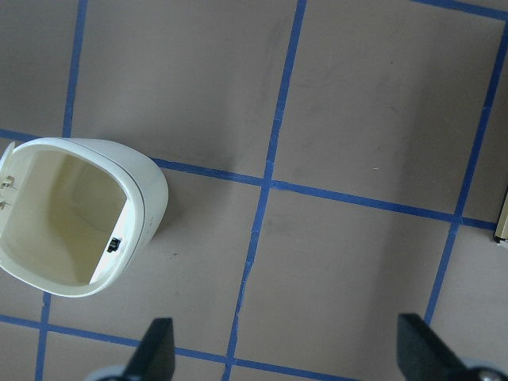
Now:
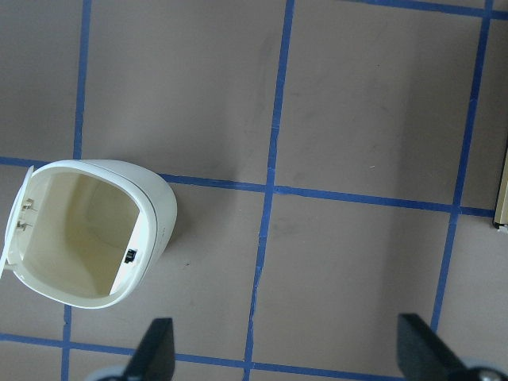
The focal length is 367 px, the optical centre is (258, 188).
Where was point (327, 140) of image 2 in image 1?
[331, 137]
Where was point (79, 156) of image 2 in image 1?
[69, 133]
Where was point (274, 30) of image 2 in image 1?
[285, 15]
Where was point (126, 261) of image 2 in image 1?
[109, 250]
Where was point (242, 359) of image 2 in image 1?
[224, 355]
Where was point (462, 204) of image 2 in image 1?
[464, 214]
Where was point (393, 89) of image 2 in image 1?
[404, 89]
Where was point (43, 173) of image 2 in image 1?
[25, 150]
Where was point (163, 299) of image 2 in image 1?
[148, 288]
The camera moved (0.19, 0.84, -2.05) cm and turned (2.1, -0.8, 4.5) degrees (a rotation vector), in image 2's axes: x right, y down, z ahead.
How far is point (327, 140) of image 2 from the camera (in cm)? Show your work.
In image 1: (331, 137)
Lens distortion: small
Corrected for the turn = (331, 137) rotated by (-2.1, 0.8, -4.5) degrees = (332, 145)
Parallax in x = 332 - 327 = 5 px, too small to triangulate
Estimated depth ~ 45.3 cm
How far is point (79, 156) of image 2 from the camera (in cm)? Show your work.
In image 1: (69, 133)
Lens distortion: small
Corrected for the turn = (69, 133) rotated by (-2.1, 0.8, -4.5) degrees = (73, 162)
Parallax in x = 73 - 79 = -6 px, too small to triangulate
Estimated depth ~ 45.8 cm
